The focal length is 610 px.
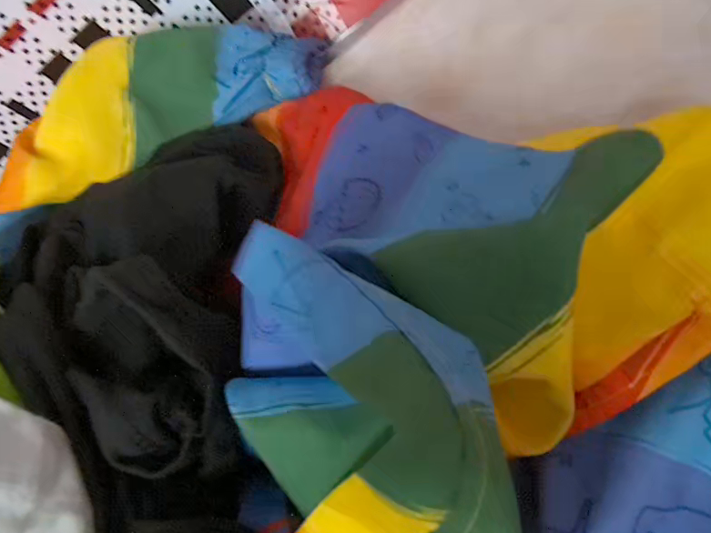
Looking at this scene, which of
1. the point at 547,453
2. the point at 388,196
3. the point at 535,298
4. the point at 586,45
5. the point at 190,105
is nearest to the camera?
the point at 535,298

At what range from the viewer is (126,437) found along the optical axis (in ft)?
0.678

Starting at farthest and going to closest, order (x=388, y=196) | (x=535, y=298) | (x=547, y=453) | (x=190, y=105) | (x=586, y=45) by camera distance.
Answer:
(x=190, y=105)
(x=586, y=45)
(x=388, y=196)
(x=547, y=453)
(x=535, y=298)

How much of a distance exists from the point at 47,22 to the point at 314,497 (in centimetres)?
33.9

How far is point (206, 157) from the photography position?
0.295 metres

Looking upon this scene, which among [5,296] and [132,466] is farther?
[5,296]

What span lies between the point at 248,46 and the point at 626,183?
0.241 m

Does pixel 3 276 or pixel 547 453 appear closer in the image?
pixel 547 453

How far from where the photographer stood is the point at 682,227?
0.622ft

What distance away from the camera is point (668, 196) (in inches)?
7.63

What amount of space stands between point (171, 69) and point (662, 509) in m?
0.319

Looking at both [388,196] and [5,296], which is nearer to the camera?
[388,196]

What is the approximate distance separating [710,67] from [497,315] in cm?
14.9

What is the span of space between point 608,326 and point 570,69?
0.140m

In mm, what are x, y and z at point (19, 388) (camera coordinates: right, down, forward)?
(-121, 43, 233)

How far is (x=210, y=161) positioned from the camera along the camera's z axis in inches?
10.64

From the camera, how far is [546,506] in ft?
0.642

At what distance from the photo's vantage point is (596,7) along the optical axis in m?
0.285

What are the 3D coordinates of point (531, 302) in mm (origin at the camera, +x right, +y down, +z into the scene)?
(52, 10, 174)

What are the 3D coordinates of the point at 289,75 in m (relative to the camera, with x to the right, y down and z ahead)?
(-0.033, -0.093, 0.340)

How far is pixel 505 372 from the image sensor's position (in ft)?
0.584

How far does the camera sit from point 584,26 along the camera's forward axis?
285mm

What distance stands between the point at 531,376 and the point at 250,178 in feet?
0.499
